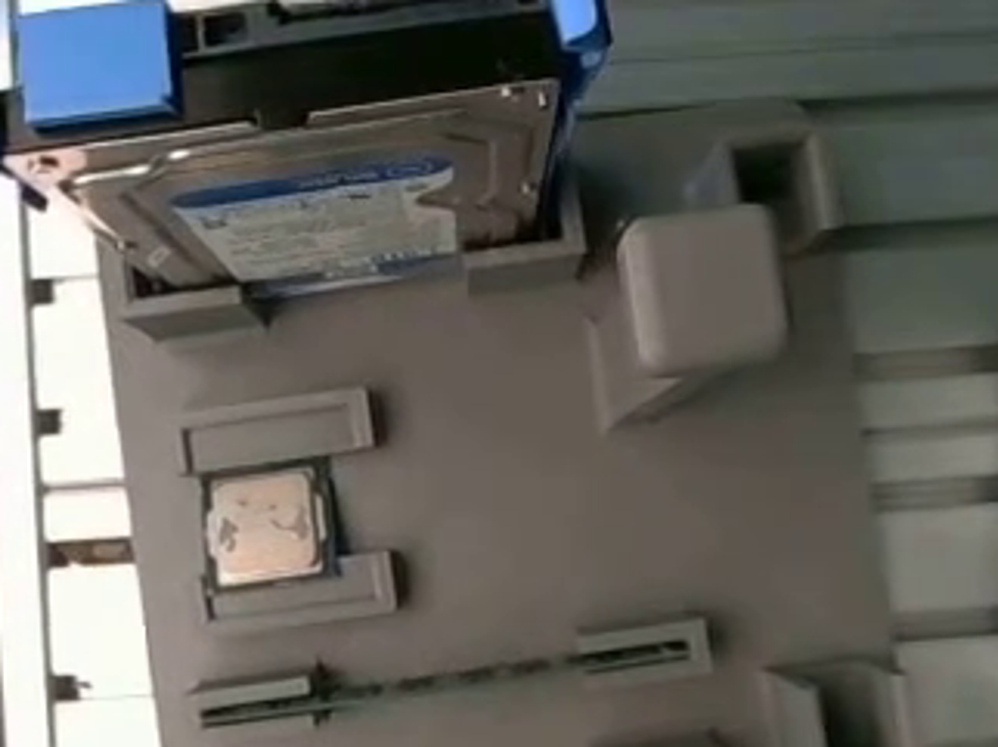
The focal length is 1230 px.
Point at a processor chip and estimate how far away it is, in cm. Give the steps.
Pixel: (264, 525)
Edges: (205, 536), (328, 520)
Size in pixels = √((328 - 205)² + (536 - 520)²) = 124 px
True size ≈ 3.5 cm
Distance = focal length × true size / size in pixels = 1230 × 3.5 / 124 = 34.7 cm
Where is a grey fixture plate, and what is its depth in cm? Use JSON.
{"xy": [497, 525], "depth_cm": 36.1}
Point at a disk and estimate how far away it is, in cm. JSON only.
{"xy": [289, 150], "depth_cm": 23.1}
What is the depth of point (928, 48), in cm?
37.7
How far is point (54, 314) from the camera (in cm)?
36.9
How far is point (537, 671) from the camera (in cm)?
35.7
